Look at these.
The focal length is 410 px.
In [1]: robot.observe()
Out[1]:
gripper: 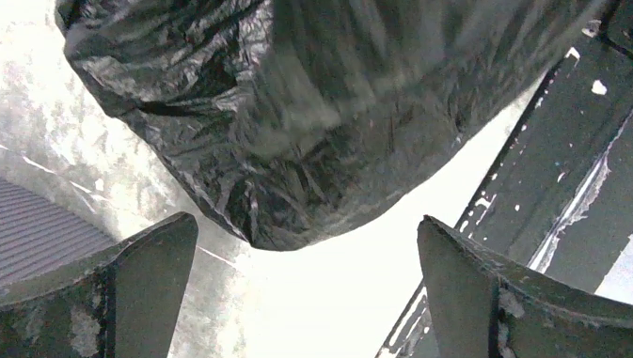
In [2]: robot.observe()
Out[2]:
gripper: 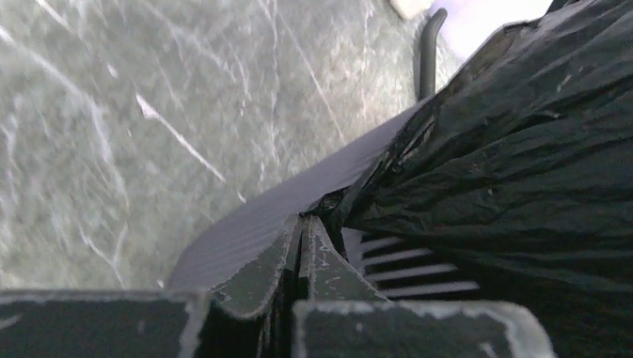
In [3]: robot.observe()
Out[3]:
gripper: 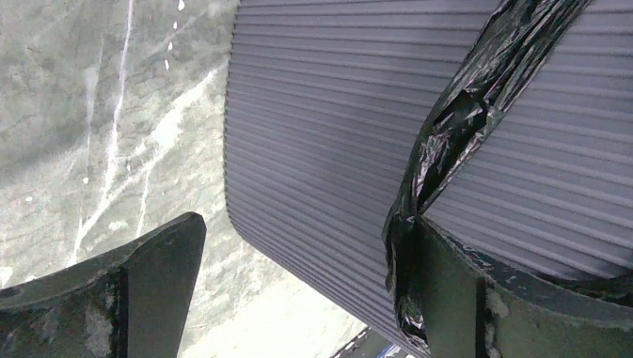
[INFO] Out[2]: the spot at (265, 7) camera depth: 0.456 metres
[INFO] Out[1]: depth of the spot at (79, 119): 0.305 metres
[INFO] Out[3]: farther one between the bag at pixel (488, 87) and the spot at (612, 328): the bag at pixel (488, 87)
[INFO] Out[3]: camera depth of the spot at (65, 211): 0.185 metres
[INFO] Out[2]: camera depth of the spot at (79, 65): 0.297 metres
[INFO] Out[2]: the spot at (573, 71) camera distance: 0.135 metres
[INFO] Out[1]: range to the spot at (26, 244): 0.258 metres
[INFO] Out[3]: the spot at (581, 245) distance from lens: 0.107 metres
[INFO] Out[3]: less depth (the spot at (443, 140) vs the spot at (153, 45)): the spot at (443, 140)
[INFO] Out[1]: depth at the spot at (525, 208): 0.300 metres
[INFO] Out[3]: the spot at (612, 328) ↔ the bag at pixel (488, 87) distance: 0.087 metres
